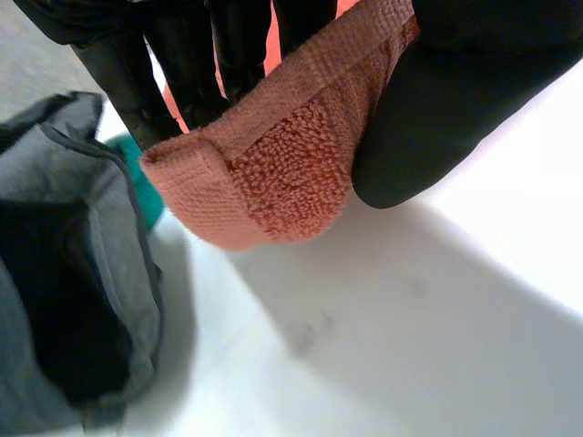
the spot at pixel (x=109, y=139) z-depth - 40.2 centimeters
depth reading for the spot at pixel (x=510, y=282) - 15.1 centimeters
point-to-point distance the spot at pixel (x=510, y=282)–the spot at pixel (x=341, y=279) - 7.6 centimeters
the spot at pixel (x=341, y=279) depth from viewpoint - 18.5 centimeters
measured depth of the spot at pixel (x=262, y=325) - 19.6 centimeters
